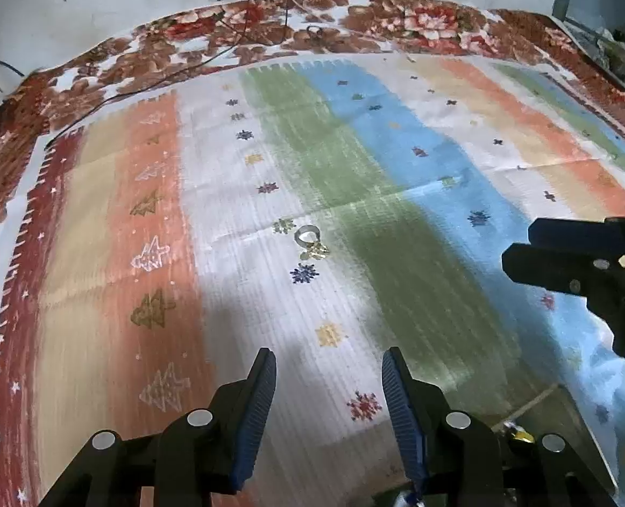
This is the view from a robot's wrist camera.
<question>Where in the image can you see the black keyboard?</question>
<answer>Black keyboard not found.</answer>
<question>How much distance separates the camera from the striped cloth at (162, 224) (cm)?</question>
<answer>31.5</answer>
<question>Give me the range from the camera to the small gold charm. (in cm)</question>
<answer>29.1</answer>
